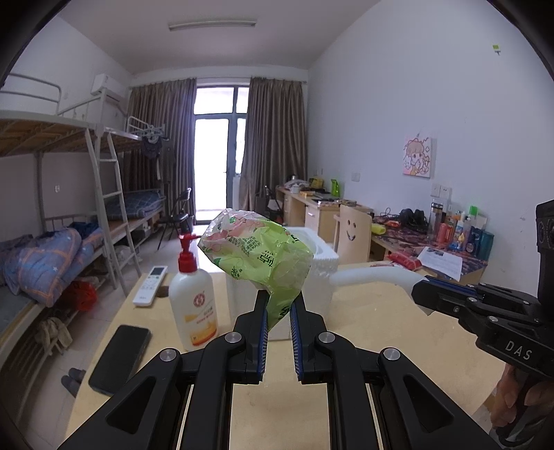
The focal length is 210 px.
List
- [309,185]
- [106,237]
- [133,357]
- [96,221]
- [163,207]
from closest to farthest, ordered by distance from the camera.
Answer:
[133,357] < [106,237] < [96,221] < [309,185] < [163,207]

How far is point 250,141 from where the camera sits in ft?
11.010

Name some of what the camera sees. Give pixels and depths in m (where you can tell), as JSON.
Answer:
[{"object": "green plastic bag", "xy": [257, 255], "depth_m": 0.111}, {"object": "glass door", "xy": [221, 152]}]

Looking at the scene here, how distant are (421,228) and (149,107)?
4.254 meters

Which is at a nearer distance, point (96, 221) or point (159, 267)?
point (159, 267)

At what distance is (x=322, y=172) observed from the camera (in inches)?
118.87

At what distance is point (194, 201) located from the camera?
3585 mm

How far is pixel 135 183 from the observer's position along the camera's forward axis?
3119 mm

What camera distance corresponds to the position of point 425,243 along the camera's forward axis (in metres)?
0.946

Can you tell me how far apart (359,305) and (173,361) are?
0.480m

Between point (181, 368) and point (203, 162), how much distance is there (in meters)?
3.933

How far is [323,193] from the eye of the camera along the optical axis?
2.793 meters

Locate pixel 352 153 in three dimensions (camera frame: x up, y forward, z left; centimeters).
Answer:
(99.2, 217.2, -83.7)

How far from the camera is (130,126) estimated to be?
174.4 cm

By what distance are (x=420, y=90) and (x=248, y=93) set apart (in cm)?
298.8

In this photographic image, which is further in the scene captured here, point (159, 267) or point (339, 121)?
point (339, 121)

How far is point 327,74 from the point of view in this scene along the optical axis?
2.438 meters

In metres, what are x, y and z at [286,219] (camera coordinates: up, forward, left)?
(0.301, 2.945, -0.112)
